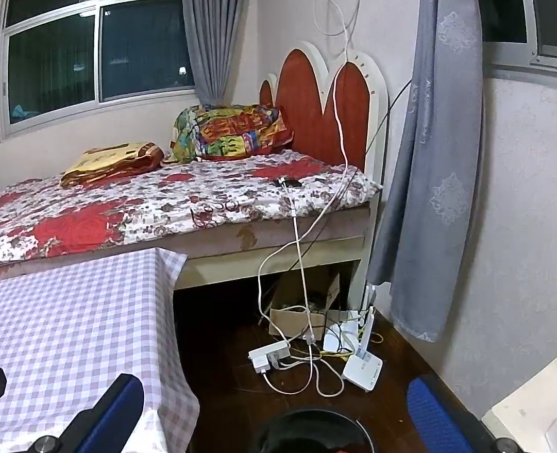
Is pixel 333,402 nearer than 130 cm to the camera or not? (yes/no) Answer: Yes.
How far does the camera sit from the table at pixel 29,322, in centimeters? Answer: Somewhere near 50.0 cm.
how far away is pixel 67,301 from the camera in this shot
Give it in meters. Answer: It's 0.572 m away.
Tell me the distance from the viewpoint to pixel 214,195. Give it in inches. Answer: It's 38.0 in away.
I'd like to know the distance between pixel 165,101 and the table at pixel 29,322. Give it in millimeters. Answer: Around 2035 mm, point to point.
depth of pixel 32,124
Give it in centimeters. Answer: Depth: 180.0 cm.
